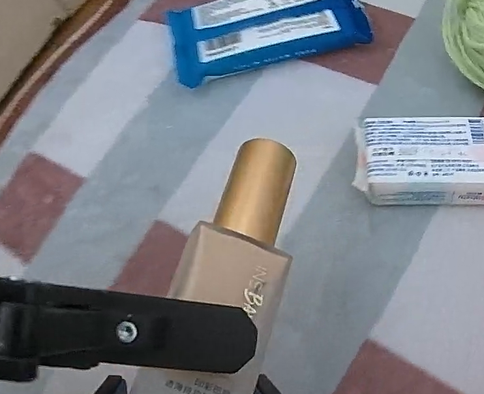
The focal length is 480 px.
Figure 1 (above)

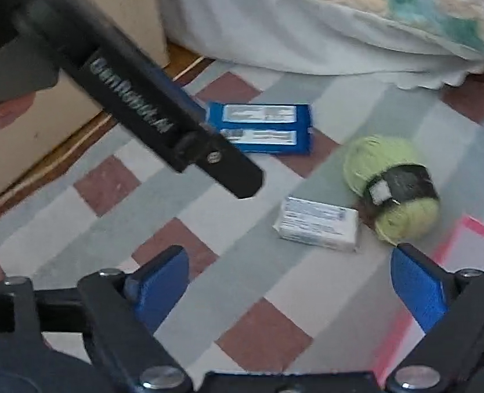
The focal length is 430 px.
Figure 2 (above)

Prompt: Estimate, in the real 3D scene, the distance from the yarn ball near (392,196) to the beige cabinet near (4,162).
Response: 46.7 centimetres

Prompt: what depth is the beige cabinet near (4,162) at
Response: 49.7 centimetres

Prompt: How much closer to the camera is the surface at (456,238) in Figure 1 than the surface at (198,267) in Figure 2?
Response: 22.3 centimetres

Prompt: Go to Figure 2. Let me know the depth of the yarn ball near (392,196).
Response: 40.9 centimetres

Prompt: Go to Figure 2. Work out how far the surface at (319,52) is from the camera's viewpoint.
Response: 55.8 centimetres

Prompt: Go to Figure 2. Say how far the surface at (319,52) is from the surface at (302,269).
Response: 29.8 centimetres

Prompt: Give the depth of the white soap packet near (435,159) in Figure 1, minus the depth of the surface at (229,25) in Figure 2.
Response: -33.7 centimetres

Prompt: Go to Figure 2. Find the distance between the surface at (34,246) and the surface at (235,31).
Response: 38.9 centimetres

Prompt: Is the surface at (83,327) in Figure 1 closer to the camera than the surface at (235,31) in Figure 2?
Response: Yep

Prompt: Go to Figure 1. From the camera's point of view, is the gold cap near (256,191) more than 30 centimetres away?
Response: Nope

